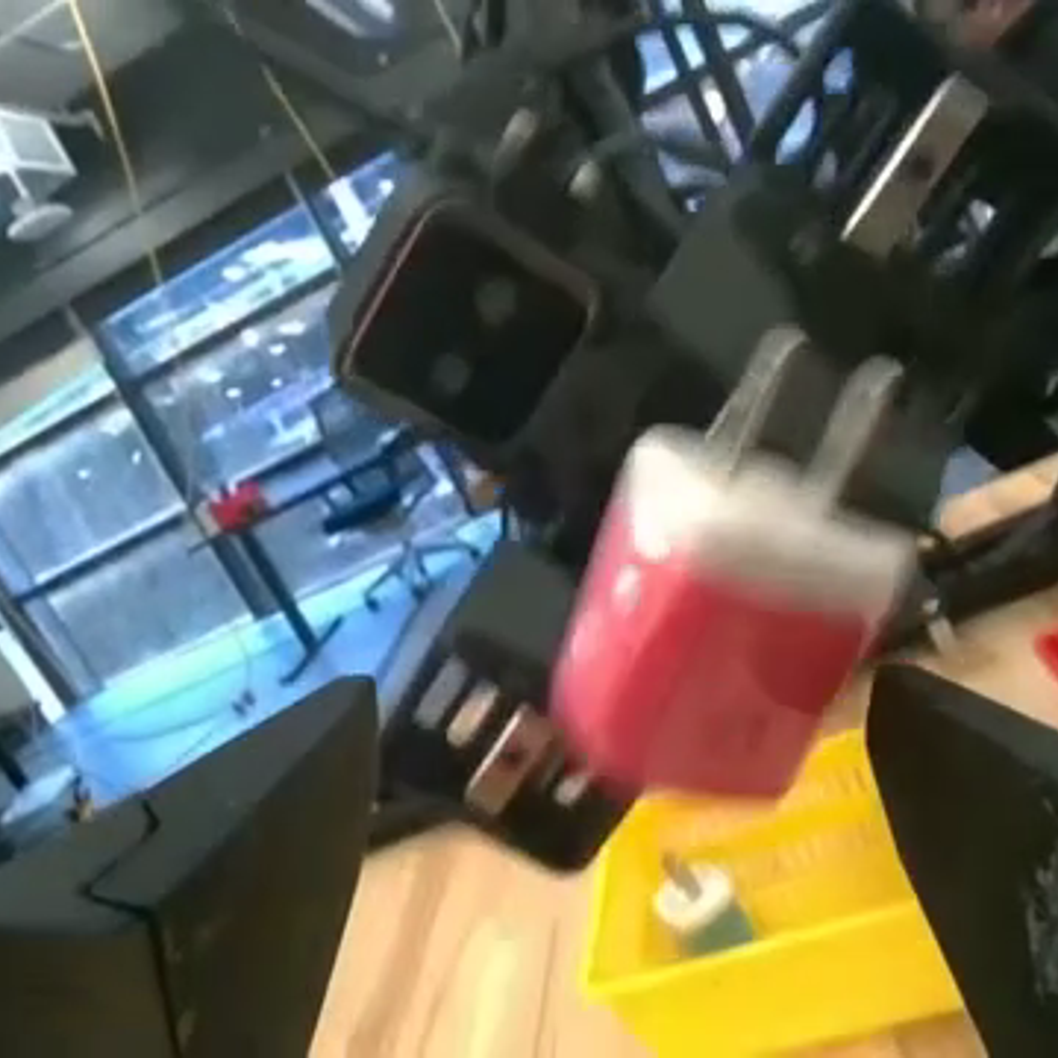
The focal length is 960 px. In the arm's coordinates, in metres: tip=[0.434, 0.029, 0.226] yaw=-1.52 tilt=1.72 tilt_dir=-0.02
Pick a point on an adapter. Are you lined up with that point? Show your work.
Adapter: pixel (733, 633)
Where the gripper would land, going straight down: (634, 704)
Error right in the image ~ 0.013 m
Error up in the image ~ -0.009 m (as if seen from straight overhead; perspective puts the point's pixel above the landing spot)
Image right, in the arm's axes = (cos(yaw), sin(yaw)) = (cos(-1.52), sin(-1.52)) = (0.051, -0.999)
Image up, in the arm's axes = (-sin(yaw), cos(yaw)) = (0.999, 0.051)
Move = error right * image right + error up * image up = 0.013 * (0.051, -0.999) + (-0.009) * (0.999, 0.051) = (-0.008, -0.013) m
Goal = tip + move = (0.434, 0.029) + (-0.008, -0.013) = (0.426, 0.016) m
Distance to move = sqrt((-0.008)**2 + (-0.013)**2) = 0.015 m
Lined up (within 0.02 m)? 0.015 < 0.02, so yes
